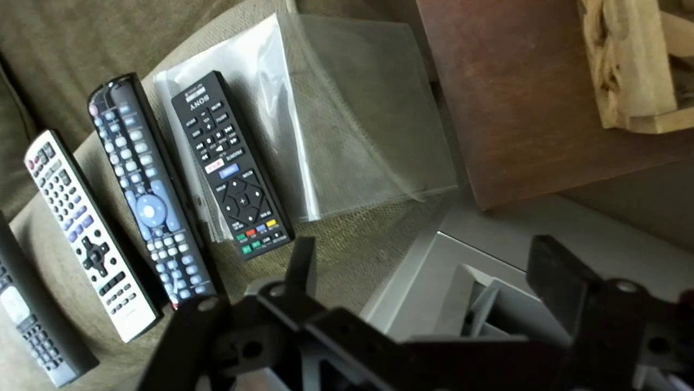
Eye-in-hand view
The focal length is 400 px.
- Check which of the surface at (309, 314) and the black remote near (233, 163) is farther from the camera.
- The black remote near (233, 163) sits farther back.
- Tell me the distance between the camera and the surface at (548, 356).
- I'd say 0.090 m.
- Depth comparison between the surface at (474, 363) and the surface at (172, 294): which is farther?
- That would be the surface at (172, 294).
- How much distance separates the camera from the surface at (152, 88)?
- It's about 0.317 m away.
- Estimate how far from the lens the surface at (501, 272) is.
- Around 0.292 m.
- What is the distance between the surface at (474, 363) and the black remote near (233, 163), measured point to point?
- Roughly 0.231 m.
